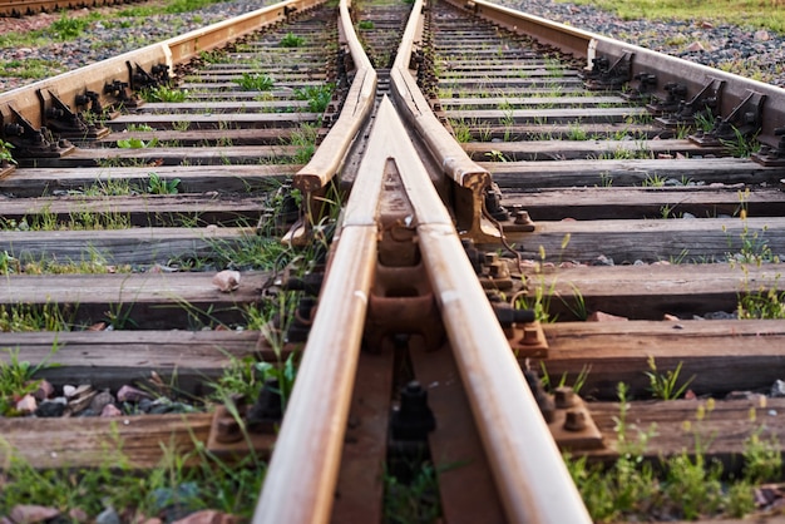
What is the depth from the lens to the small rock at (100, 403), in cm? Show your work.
Opposite edges: (90, 408), (110, 393)
Real size across the view ≈ 5.8 cm
Apparent size = √((110 - 90)² + (408 - 393)²) = 25 px
Focal length ≈ 860 px
Depth = focal length × real size / apparent size = 860 × 5.8 / 25 = 199.5 cm
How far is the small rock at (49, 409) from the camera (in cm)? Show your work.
Opposite edges: (36, 408), (67, 408)
Real size across the view ≈ 6.9 cm
Apparent size = 67 - 36 = 31 px
Depth = focal length × real size / apparent size = 860 × 6.9 / 31 = 191.4 cm
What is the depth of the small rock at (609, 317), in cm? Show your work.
Opposite edges: (586, 318), (627, 318)
Real size across the view ≈ 11.1 cm
Apparent size = 627 - 586 = 41 px
Depth = focal length × real size / apparent size = 860 × 11.1 / 41 = 232.8 cm
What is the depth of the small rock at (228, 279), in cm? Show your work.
Opposite edges: (212, 280), (241, 280)
Real size across the view ≈ 8.3 cm
Apparent size = 241 - 212 = 29 px
Depth = focal length × real size / apparent size = 860 × 8.3 / 29 = 246.1 cm
